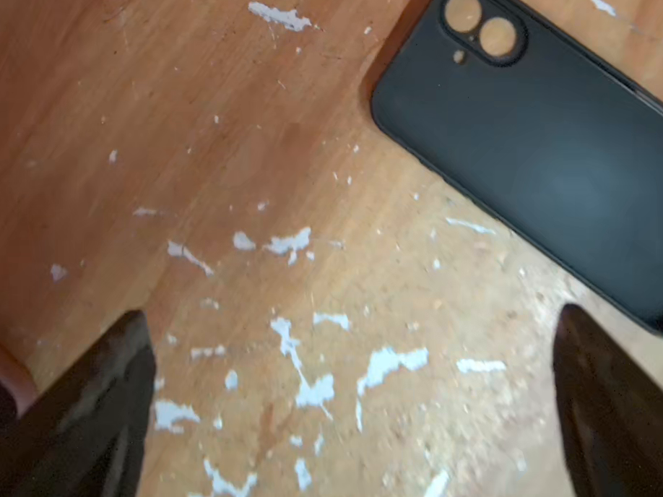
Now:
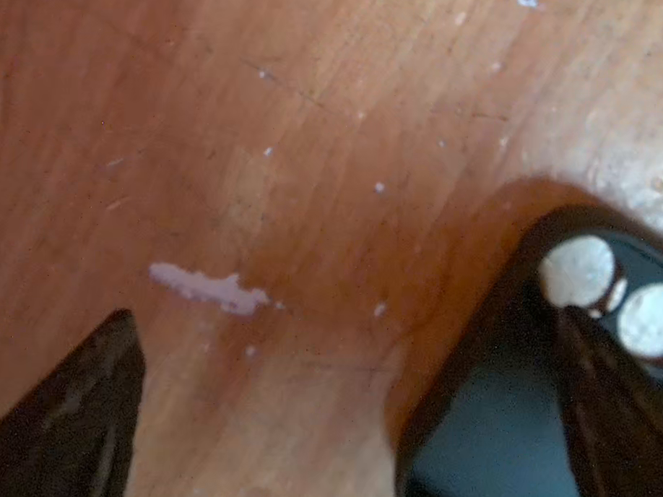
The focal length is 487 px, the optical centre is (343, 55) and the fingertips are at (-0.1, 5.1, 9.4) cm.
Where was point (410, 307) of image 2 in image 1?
[382, 29]
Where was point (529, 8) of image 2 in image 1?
out of view
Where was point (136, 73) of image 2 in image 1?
out of view
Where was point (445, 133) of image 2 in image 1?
out of view
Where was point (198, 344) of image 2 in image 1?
[270, 45]
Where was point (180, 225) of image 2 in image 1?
out of view
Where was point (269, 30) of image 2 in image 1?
out of view
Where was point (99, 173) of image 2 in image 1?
out of view
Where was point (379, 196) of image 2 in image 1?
out of view
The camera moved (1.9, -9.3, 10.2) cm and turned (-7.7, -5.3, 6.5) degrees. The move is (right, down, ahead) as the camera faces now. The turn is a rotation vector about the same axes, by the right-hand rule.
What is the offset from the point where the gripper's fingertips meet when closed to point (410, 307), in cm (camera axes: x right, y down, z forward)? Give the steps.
Same point in image 1: (382, 29)
Lens distortion: small
Corrected for the turn = (382, 29) rotated by (7.7, 5.3, -6.5) degrees = (422, -45)
Disparity in y = -45 − 307 = -352 px
Pixels from centre = -45 − 55 = -100 px
Depth = (focal length × move down − pixels from centre × move ahead) ÷ disparity = (487 × (-9.3) − (-100) × 10.2) ÷ (-352) = (-4529.1 − (-1020)) ÷ (-352) = -3509.1 ÷ (-352) = 10.0 cm
Right of the camera ≈ 1.4 cm
Down from the camera ≈ 4.8 cm
From the fingertips = (right, down, depth) − fingertips = (1.4, 4.8, 10.0) − (-0.1, 5.1, 9.4) = (1.5, -0.3, 0.6) cm
Between the fingers? maybe
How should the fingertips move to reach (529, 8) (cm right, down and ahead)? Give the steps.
Same point in image 1: out of view, so can't triangulate
Depth ≈ 10.0 cm
Right of the camera = (x − centre x) × depth ÷ focal length = (529 − 343) × 10.0 ÷ 487 = 3.8 cm
Down from the camera = (y − centre y) × depth ÷ focal length = (8 − 55) × 10.0 ÷ 487 = -1.0 cm
From the fingertips = (right, down, depth) − fingertips = (3.8, -1.0, 10.0) − (-0.1, 5.1, 9.4) = (3.9, -6.1, 0.6) cm
Between the fingers? no
